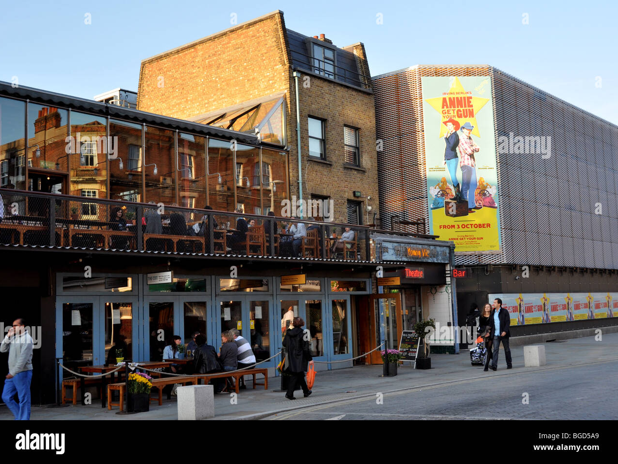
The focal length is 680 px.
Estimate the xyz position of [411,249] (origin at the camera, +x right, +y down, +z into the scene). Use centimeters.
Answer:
(371, 62, 2457)

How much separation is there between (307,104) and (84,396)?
13164 millimetres

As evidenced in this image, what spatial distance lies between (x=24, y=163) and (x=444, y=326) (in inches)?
651

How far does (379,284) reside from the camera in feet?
72.6

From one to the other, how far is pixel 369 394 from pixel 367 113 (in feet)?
48.1

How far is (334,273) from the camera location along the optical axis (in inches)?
876

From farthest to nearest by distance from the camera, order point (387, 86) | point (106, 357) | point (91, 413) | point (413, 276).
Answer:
point (387, 86)
point (413, 276)
point (106, 357)
point (91, 413)

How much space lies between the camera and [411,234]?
2495 centimetres

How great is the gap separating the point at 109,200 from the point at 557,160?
2466 cm

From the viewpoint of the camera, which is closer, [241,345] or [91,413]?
[91,413]

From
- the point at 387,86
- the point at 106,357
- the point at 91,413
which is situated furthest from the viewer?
the point at 387,86

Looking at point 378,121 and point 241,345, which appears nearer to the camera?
point 241,345

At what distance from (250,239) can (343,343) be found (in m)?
6.08

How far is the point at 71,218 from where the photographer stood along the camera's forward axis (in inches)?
581

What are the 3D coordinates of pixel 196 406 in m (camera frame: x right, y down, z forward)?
(-1.94, 3.01, 11.64)

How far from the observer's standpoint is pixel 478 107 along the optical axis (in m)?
28.3

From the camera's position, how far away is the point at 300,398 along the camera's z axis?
48.0ft

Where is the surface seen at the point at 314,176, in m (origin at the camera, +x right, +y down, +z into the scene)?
(0.19, -1.95, 23.75)

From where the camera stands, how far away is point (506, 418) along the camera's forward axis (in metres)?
9.60

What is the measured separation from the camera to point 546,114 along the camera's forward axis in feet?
108

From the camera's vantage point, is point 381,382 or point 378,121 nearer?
point 381,382

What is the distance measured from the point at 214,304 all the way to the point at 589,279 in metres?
23.6

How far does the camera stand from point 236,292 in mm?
19182
